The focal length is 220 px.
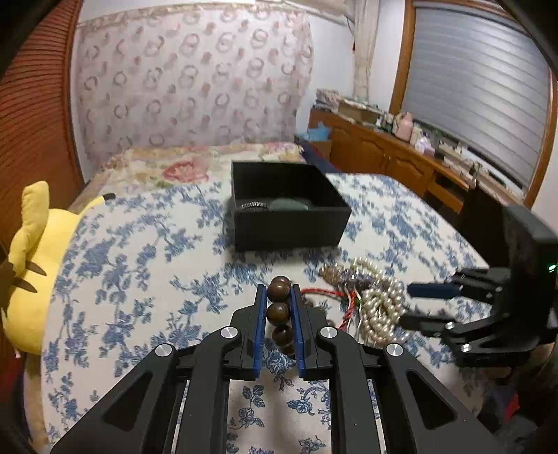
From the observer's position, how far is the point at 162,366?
0.185 feet

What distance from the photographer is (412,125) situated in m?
1.30

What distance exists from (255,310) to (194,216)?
216mm

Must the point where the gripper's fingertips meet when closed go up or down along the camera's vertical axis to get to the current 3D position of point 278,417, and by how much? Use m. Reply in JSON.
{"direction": "down", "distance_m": 0.095}

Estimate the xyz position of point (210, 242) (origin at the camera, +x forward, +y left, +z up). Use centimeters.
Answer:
(24.3, 8.0, -0.5)

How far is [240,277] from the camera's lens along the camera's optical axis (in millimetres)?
210

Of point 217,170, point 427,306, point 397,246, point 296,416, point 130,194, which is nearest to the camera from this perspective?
point 296,416

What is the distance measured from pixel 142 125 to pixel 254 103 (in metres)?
1.08

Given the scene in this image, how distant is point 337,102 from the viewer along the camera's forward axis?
5.658 feet

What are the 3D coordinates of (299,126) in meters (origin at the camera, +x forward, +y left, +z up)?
(2.135, -0.230, 1.220)

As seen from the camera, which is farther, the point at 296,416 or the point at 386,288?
the point at 386,288

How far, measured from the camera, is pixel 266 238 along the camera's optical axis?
0.754ft

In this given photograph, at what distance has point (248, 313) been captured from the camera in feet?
0.31

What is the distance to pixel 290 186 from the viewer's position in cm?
32.8

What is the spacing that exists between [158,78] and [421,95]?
2.32 metres

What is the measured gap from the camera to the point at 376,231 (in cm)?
30.1

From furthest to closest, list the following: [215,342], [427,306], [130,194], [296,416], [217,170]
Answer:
[217,170]
[130,194]
[427,306]
[296,416]
[215,342]

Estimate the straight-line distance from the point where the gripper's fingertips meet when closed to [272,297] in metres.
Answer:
0.01

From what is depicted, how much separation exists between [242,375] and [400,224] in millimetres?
352

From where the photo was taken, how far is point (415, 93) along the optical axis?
1314mm

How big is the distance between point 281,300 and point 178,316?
0.11m

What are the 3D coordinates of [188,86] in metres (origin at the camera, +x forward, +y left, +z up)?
(1.433, 0.806, 1.340)

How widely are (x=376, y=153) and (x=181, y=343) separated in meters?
1.71

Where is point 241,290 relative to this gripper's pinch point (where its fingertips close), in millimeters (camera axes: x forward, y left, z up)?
(68, 35, -15)

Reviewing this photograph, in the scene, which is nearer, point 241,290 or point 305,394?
point 305,394

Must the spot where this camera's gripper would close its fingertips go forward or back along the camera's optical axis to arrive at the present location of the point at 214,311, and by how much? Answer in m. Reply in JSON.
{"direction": "forward", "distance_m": 0.047}

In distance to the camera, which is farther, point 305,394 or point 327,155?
point 327,155
